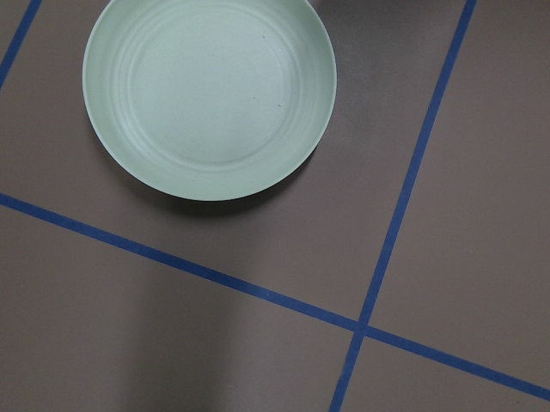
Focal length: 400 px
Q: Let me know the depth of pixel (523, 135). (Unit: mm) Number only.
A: 396
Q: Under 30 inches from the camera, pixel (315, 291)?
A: yes
